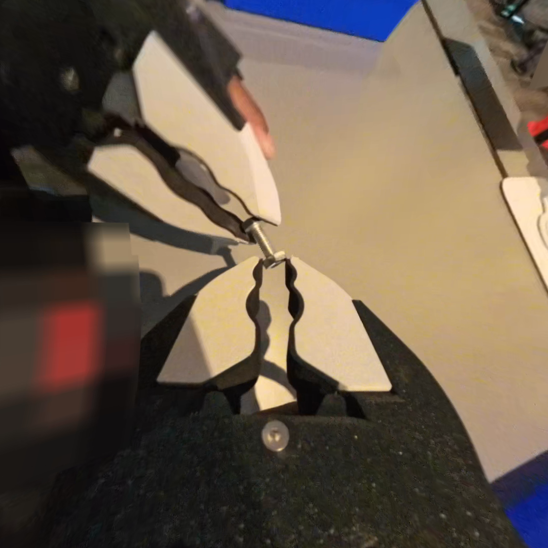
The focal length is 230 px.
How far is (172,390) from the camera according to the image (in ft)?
0.199

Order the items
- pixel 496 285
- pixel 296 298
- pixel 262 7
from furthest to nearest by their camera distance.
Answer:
pixel 496 285 > pixel 262 7 > pixel 296 298

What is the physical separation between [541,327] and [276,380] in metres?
0.395

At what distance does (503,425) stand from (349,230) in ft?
0.901

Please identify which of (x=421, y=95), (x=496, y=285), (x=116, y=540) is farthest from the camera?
(x=421, y=95)

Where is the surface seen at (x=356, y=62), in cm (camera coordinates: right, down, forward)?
(12.1, -30.9, 33.5)

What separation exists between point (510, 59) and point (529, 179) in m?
4.086

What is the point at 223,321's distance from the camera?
0.081m

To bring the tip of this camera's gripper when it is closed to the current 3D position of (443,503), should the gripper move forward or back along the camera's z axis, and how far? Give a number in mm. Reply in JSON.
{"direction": "back", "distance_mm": 103}

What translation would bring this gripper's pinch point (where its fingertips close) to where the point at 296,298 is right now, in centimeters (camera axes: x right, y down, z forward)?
(1.0, 2.0, -4.9)

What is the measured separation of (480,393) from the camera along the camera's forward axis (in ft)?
0.839

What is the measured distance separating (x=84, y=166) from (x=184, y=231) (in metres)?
0.087

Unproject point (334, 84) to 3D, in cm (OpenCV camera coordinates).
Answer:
(8.0, -25.2, 30.6)

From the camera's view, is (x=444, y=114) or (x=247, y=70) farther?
(x=444, y=114)

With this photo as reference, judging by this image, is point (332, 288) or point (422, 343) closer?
point (332, 288)

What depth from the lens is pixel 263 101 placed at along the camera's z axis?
25.9 cm

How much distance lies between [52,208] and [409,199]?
37.9 centimetres

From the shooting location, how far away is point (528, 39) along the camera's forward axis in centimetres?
306.8

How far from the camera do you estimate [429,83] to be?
38.7cm

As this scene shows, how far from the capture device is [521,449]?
0.254 metres

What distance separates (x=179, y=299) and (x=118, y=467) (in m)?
0.145

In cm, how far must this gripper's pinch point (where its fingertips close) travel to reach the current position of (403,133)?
32.6

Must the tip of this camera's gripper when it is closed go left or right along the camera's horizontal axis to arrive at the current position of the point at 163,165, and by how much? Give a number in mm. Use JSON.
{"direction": "left", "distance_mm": 55}

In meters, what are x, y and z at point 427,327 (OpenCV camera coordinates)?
(0.171, 0.059, 0.256)

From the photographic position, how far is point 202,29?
80 millimetres

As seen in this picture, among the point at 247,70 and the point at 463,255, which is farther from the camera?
the point at 463,255

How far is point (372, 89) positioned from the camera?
33.1 cm
